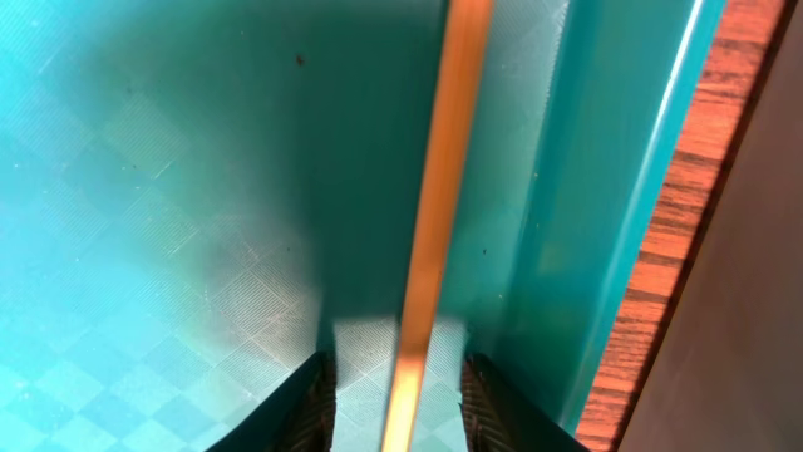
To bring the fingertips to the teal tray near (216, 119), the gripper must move 34 millimeters left, 57 millimeters up and 5 millimeters forward.
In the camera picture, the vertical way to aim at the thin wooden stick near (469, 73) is up.
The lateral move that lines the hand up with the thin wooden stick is 12 millimeters right.
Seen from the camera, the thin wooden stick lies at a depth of 69 millimeters.
